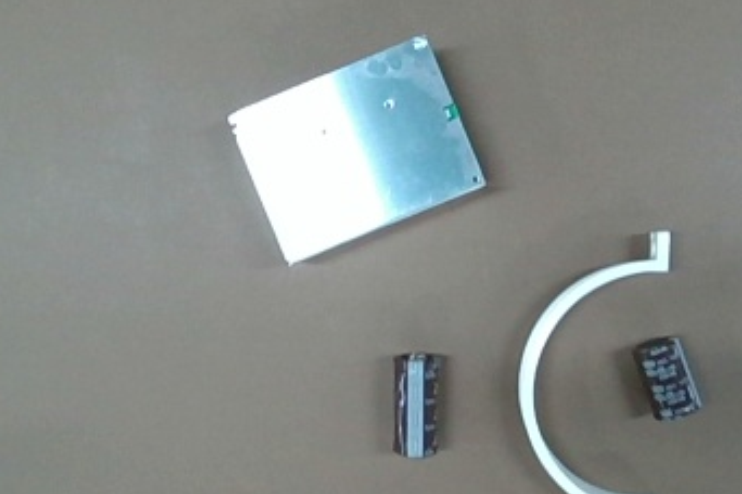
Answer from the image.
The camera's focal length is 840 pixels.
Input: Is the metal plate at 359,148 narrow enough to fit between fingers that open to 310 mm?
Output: Yes.
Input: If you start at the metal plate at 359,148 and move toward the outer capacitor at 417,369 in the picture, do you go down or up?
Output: Down.
